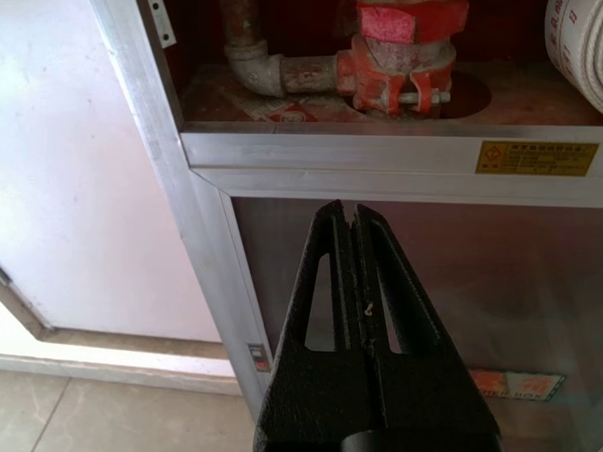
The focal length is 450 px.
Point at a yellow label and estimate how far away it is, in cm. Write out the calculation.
Position in the image: (535, 157)
Opposite edges: (479, 157), (593, 160)
Span in pixels = sqrt((593 - 479)**2 + (160 - 157)**2) = 114 px
Real span ~ 9.0 cm
Depth = focal length * real span / span in pixels = 450 * 9.0 / 114 = 35.5 cm
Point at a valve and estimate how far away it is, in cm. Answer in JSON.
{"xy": [405, 40], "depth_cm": 35.3}
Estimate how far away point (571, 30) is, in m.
0.34
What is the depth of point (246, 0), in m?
0.38
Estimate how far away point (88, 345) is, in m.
1.15
